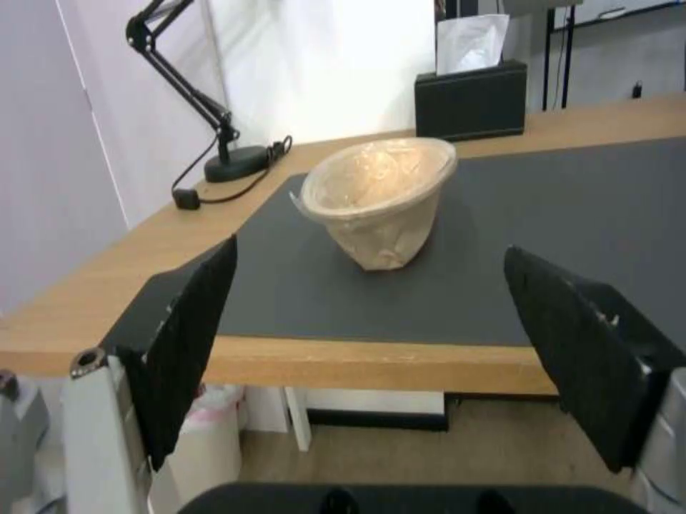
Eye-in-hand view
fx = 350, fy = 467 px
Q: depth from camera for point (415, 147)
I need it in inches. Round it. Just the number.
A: 16
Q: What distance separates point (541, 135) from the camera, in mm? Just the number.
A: 607
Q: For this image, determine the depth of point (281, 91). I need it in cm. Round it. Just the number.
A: 87
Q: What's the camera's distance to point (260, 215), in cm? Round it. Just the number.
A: 53
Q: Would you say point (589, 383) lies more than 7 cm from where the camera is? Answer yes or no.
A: Yes.
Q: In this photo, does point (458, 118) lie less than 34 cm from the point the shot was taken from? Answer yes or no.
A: No.
